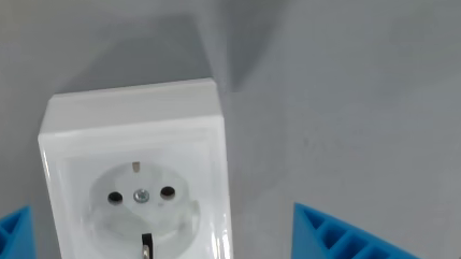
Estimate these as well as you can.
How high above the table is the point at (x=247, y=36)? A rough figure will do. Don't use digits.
Zero inches
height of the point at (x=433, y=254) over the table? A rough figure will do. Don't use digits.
Zero inches
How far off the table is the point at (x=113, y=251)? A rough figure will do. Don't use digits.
Two inches
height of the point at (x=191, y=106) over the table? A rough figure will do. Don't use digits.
One inch
